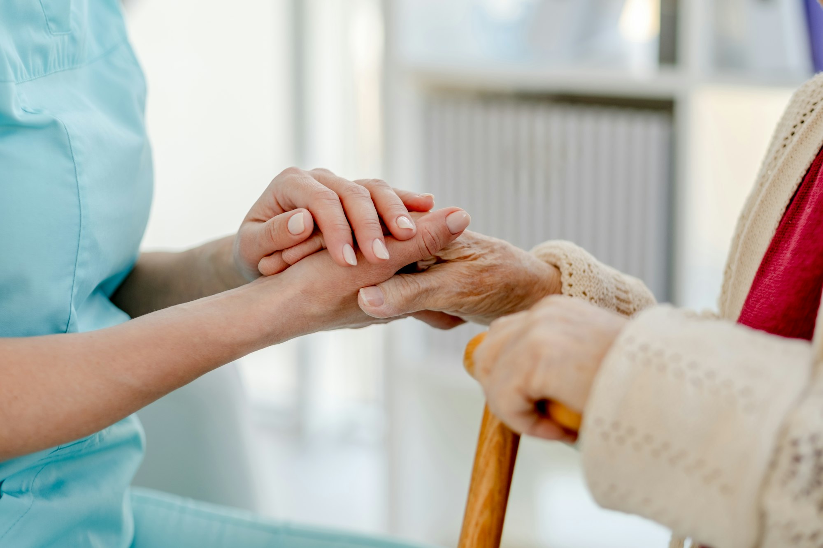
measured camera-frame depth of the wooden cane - 68 centimeters.
